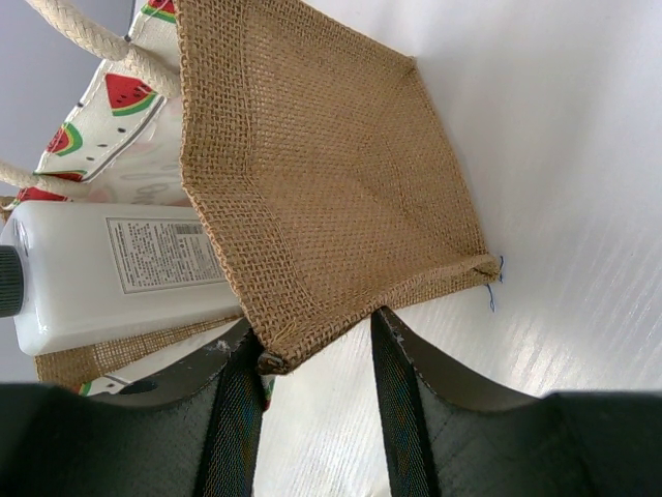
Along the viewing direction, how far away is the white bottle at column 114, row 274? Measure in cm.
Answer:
That's 22.1 centimeters.
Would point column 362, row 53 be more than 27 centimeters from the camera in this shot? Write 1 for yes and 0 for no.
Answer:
0
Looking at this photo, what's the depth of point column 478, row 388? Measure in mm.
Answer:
73 millimeters.
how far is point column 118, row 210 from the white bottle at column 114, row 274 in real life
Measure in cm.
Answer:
I get 4.0 centimeters.
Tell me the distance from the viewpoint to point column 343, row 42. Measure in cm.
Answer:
18.4 centimeters or so.
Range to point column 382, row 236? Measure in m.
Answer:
Roughly 0.165 meters.
